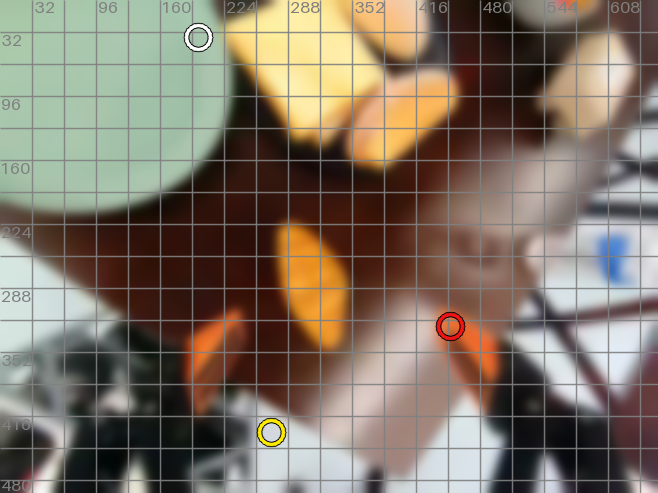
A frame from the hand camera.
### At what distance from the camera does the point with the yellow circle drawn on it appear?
104.8 cm

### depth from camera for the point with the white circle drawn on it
22.3 cm

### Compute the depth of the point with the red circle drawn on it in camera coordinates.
15.9 cm

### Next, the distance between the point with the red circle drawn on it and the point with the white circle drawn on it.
32.8 cm

